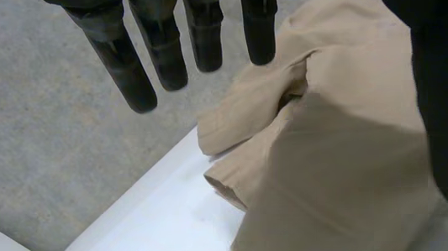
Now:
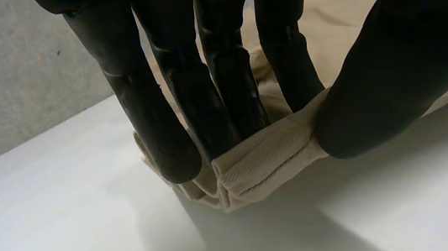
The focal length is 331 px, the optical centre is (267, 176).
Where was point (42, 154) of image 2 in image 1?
[150, 191]
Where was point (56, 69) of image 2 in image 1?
[148, 113]
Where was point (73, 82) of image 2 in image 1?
[164, 121]
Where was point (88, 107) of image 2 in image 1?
[180, 140]
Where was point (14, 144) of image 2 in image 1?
[129, 186]
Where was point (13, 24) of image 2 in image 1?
[111, 84]
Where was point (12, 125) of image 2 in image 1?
[124, 170]
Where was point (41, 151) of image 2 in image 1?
[149, 189]
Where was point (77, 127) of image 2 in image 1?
[173, 161]
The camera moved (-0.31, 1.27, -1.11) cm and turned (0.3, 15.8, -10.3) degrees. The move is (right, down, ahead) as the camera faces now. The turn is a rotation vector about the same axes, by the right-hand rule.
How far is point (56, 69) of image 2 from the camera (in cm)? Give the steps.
In image 1: (148, 113)
Lens distortion: small
With the camera's turn undone = (148, 113) rotated by (-0.3, -15.8, 10.3) degrees = (47, 73)
Disparity in x = 47 − 56 = -9 px, too small to triangulate
Depth by eye ≈ 56.1 cm
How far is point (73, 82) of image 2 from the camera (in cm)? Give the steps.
In image 1: (164, 121)
Lens distortion: small
With the camera's turn undone = (164, 121) rotated by (-0.3, -15.8, 10.3) degrees = (66, 87)
Disparity in x = 66 − 73 = -7 px, too small to triangulate
Depth by eye ≈ 58.0 cm
